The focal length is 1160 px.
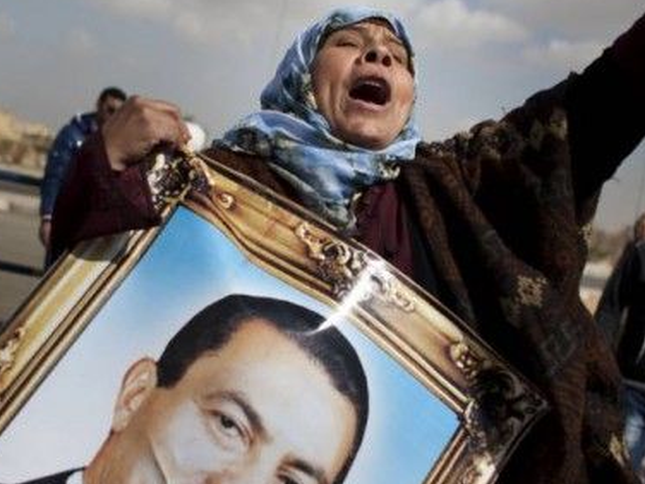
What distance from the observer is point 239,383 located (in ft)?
5.61

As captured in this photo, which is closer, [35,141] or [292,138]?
[292,138]

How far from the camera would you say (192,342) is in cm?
175

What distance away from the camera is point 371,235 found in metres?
1.94

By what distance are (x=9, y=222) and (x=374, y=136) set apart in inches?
689

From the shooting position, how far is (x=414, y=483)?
1.71 m

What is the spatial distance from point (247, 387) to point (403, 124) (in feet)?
2.13

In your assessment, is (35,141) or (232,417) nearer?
(232,417)

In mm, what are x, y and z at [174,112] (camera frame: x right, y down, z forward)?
(-242, -212, 1920)

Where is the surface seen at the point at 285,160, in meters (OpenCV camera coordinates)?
(-0.06, -0.14, 2.02)

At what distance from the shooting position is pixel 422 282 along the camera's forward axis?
1879 mm

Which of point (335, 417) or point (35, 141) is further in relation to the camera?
point (35, 141)

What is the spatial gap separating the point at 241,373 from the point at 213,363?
0.14ft

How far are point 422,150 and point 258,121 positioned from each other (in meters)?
0.30

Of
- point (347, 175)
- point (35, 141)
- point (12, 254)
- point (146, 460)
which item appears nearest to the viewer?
point (146, 460)

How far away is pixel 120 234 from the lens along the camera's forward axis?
182 centimetres

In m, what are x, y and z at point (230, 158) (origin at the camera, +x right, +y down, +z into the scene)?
(-0.16, -0.14, 2.03)

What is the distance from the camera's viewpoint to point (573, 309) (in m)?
1.86

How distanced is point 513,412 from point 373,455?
0.76ft

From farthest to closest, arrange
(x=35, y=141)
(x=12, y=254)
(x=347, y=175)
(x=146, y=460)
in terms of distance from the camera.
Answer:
(x=35, y=141)
(x=12, y=254)
(x=347, y=175)
(x=146, y=460)

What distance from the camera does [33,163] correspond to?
68.5 meters

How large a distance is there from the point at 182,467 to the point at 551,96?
2.86 feet

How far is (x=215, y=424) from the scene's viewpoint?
1.68m
